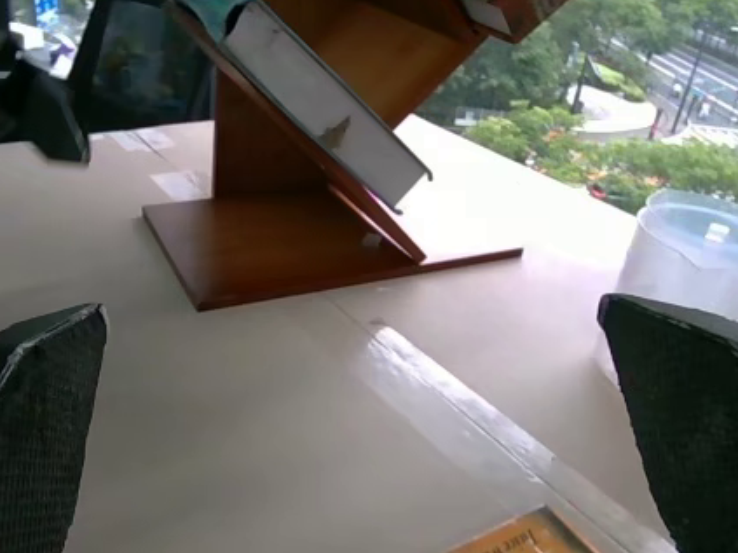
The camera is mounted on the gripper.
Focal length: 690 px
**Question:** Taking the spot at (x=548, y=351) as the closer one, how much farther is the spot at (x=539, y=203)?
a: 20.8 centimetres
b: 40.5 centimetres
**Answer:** a

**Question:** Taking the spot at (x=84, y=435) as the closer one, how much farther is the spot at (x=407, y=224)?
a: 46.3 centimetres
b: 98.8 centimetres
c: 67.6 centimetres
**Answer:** a

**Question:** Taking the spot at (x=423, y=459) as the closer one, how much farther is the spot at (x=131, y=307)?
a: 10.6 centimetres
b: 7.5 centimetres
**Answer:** b

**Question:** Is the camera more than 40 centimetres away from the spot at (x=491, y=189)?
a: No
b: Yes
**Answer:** b

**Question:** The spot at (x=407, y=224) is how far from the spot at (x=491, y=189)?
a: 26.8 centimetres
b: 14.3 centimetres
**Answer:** b

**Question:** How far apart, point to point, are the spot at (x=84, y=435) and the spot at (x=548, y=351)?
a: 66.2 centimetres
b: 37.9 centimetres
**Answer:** b

